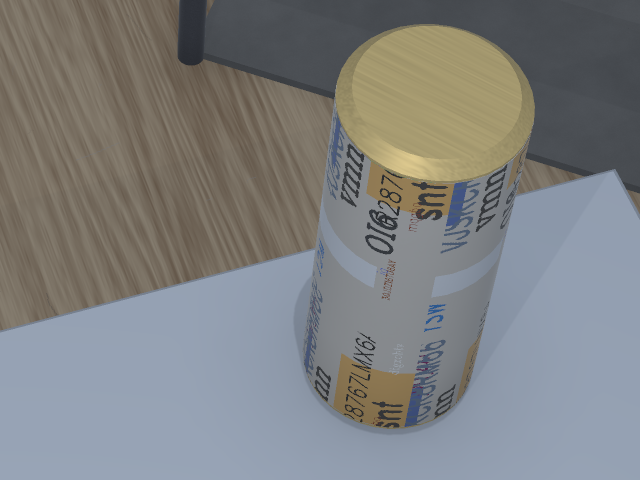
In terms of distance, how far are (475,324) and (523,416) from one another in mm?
53

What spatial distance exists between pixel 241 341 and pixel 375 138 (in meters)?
0.14

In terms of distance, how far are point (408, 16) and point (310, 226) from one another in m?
0.20

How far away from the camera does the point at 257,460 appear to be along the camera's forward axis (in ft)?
2.25

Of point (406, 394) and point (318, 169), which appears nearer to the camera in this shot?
point (406, 394)

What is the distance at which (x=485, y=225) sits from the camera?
615 millimetres

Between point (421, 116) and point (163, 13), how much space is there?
3.606 ft

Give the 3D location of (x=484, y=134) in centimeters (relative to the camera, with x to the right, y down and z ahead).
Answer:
(4.3, -2.7, 59.5)

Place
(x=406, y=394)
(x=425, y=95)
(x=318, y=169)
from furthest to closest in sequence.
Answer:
(x=318, y=169), (x=406, y=394), (x=425, y=95)

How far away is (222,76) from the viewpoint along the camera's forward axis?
1.65 meters

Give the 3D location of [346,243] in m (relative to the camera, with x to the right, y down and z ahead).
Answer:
(0.007, 0.001, 0.629)

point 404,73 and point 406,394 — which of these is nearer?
point 404,73

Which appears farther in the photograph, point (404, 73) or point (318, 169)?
point (318, 169)

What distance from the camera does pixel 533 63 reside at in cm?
166.8

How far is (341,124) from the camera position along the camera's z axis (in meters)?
0.60

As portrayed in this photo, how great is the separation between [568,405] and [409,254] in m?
0.11

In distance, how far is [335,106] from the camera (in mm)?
603

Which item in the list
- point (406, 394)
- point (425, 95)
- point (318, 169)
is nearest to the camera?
point (425, 95)

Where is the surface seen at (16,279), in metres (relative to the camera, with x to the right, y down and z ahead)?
(-0.203, 0.026, 1.535)

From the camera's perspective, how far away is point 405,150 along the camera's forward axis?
59.0cm

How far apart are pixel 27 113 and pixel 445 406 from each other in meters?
0.96

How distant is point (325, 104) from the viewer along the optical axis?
1641 millimetres

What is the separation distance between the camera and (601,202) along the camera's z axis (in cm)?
75.3
